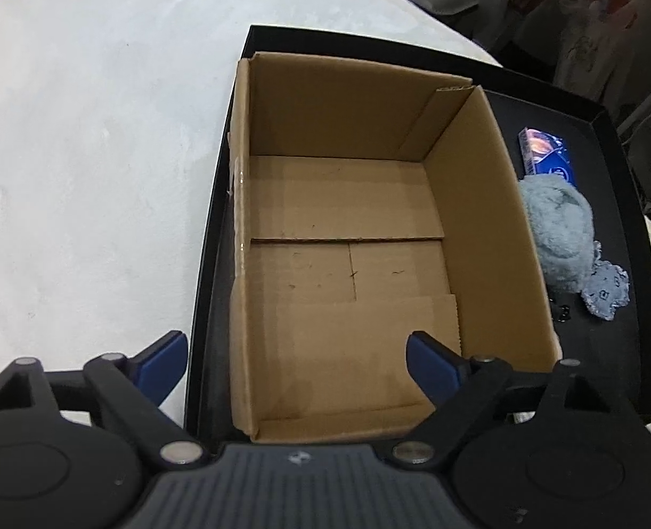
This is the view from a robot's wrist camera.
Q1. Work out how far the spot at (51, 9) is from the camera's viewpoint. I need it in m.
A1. 0.323

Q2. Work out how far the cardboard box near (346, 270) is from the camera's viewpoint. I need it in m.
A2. 0.261

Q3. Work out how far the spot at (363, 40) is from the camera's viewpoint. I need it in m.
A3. 0.312

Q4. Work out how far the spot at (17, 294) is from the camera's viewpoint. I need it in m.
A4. 0.216

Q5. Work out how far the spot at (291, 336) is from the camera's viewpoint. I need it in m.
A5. 0.235

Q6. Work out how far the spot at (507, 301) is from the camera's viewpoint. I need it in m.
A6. 0.210

